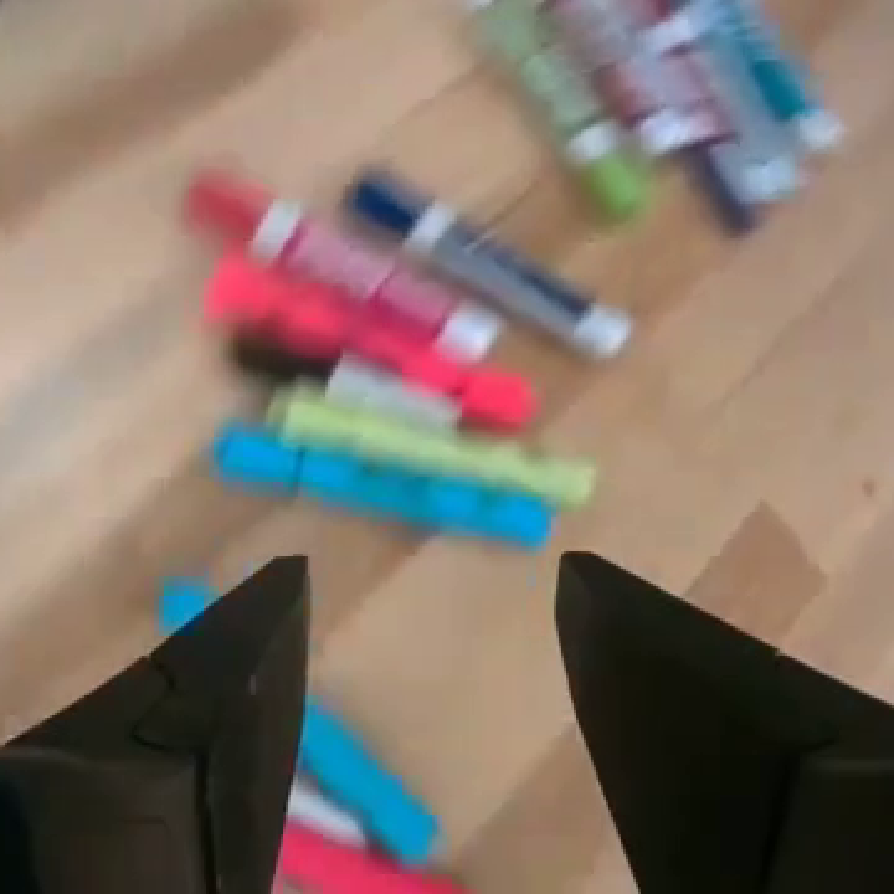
<question>Which way should I slide the picture under the crop box to centre the white cap at 602,331, left or right?</question>
<answer>left</answer>
<question>Which answer, right or left, is the mistaken side of the gripper where the white cap at 602,331 sits in the camera view?</question>
<answer>left</answer>
